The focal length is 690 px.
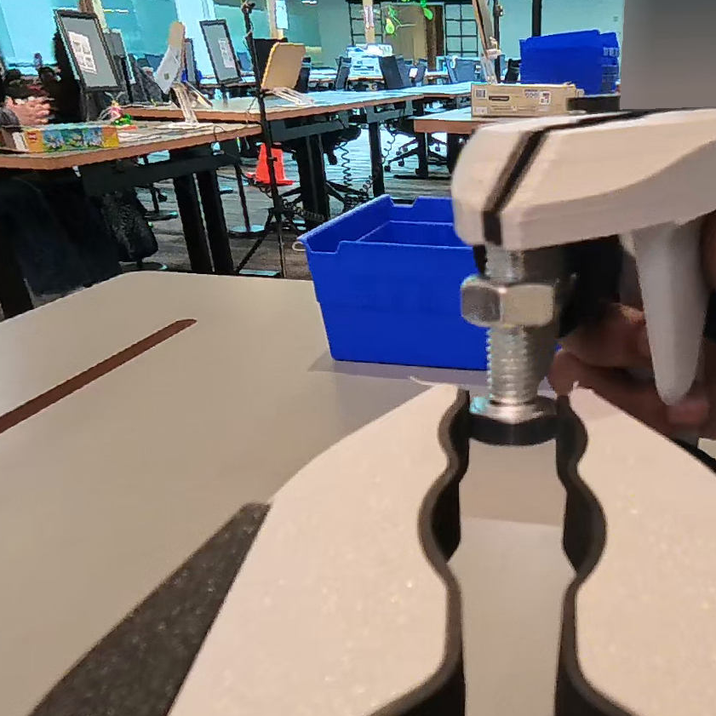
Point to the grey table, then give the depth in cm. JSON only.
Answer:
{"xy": [56, 478], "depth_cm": 45.9}

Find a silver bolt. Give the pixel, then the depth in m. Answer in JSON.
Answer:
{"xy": [509, 369], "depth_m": 0.122}

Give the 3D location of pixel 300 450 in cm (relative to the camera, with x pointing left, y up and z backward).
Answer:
(3.2, -6.3, -46.1)

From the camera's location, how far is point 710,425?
205 mm

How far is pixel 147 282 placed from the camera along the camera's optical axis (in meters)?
0.876

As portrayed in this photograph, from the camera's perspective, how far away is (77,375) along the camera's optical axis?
616mm

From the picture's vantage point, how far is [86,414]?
1.788ft

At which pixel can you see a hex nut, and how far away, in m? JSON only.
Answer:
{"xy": [512, 306], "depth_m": 0.117}

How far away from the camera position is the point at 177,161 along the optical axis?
2934 mm

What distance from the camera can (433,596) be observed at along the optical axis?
0.255 ft

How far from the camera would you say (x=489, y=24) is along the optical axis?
234.1 centimetres

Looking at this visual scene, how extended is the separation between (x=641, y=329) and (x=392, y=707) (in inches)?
5.36

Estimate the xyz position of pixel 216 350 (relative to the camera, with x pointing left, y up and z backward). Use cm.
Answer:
(11.4, 0.1, -65.2)

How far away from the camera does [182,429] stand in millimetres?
505

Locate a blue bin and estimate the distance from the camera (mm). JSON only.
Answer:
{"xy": [392, 284], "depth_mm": 550}
